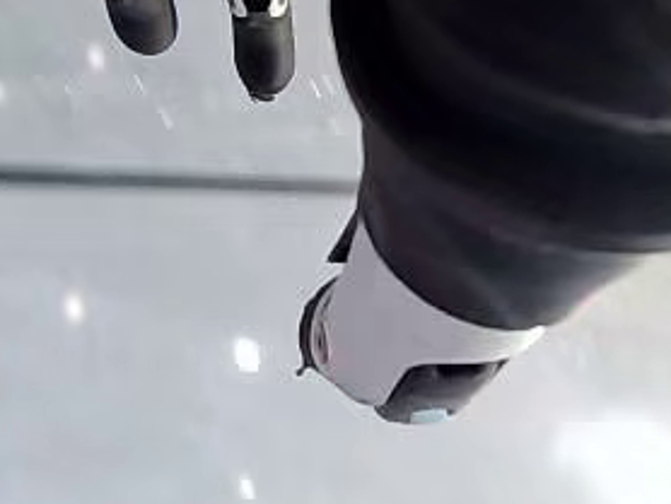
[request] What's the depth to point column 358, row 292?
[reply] Relative to the camera, point column 358, row 292 sits at a depth of 10.2 centimetres.
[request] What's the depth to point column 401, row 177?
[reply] Relative to the camera, point column 401, row 177 sits at a depth of 7.3 centimetres.
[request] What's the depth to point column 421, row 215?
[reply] Relative to the camera, point column 421, row 215 sits at a depth of 7.5 centimetres.
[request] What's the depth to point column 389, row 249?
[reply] Relative to the camera, point column 389, row 249 sits at a depth of 8.3 centimetres.
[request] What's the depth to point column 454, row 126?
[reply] Relative to the camera, point column 454, row 126 sits at a depth of 6.4 centimetres.
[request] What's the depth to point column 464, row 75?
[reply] Relative to the camera, point column 464, row 75 sits at a depth of 6.0 centimetres.
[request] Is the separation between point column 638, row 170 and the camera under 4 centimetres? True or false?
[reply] False
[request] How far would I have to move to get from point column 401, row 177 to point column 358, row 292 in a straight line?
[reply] Between point column 401, row 177 and point column 358, row 292, the distance is 3.2 centimetres.
